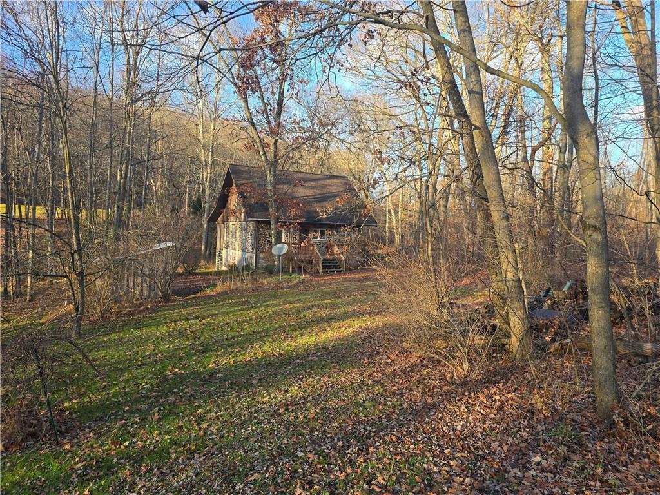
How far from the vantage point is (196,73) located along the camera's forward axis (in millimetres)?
4562

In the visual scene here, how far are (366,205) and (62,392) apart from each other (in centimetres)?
590

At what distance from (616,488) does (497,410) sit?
1.60 meters

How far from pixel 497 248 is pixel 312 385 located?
3.68 meters

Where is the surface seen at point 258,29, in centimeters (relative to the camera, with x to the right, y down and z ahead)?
(-183, -553, 962)

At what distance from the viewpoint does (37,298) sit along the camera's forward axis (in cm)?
1408

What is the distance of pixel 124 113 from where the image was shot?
15.6 metres

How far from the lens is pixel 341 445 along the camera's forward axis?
4.29 meters

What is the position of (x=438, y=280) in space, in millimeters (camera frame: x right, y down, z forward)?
(1972, 603, 6875)

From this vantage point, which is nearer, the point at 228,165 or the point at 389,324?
the point at 389,324

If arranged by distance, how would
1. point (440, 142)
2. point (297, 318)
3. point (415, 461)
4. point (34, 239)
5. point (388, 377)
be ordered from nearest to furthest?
point (415, 461) < point (388, 377) < point (440, 142) < point (297, 318) < point (34, 239)

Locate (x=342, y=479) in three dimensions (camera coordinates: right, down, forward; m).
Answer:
(0.12, 2.25, 3.67)

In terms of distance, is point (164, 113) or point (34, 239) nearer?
point (34, 239)

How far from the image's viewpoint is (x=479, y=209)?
657 cm

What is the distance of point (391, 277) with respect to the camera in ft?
24.7

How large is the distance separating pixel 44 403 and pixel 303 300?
29.4 ft

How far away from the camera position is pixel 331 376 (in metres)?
6.48

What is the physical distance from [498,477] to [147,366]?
6211 mm

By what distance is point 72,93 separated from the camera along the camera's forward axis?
1193 cm

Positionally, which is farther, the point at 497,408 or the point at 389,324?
the point at 389,324

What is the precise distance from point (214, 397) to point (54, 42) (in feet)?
32.3

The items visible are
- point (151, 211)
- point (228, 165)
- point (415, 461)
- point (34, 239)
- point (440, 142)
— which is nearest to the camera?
point (415, 461)

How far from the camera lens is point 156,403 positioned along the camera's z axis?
565 cm
